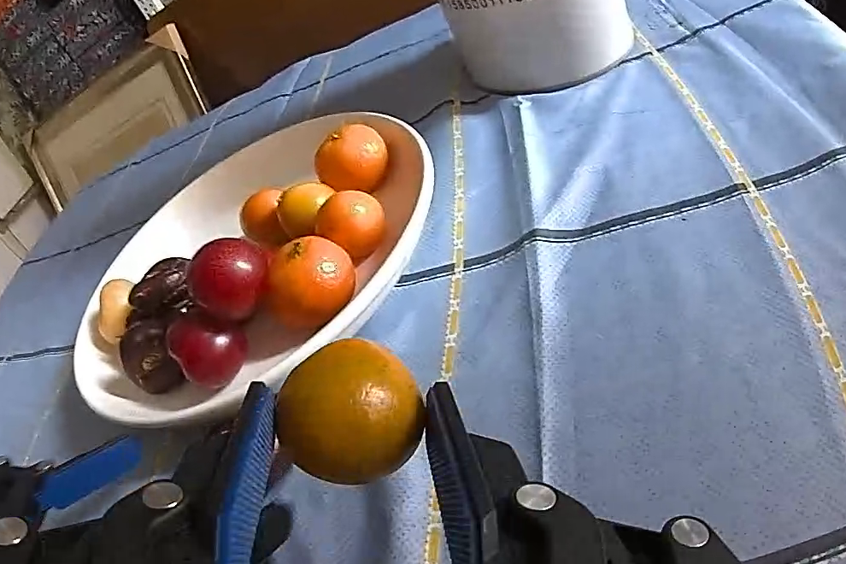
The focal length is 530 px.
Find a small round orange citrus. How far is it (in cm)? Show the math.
Pixel: (349, 158)
Endpoints: (315, 155), (388, 159)
Size in pixels = √((388 − 315)² + (159 − 155)²) = 73 px
Physical size ≈ 4.4 cm
Depth = focal length × physical size ÷ size in pixels = 530 × 4.4 ÷ 73 = 31.9 cm
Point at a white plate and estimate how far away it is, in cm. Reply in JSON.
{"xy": [202, 212], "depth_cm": 40.8}
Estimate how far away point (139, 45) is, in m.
1.264
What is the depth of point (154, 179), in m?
0.594
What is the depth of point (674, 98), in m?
0.265
